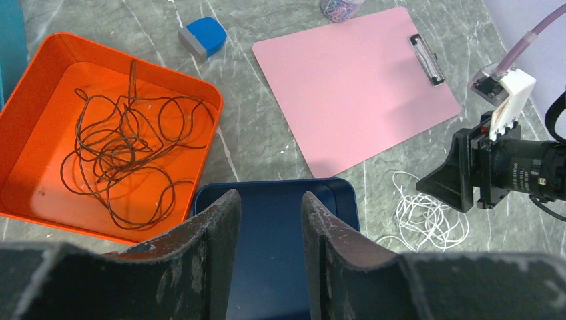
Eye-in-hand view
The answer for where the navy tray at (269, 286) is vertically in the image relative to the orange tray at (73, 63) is down.
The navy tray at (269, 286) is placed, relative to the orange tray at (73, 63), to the right in this shot.
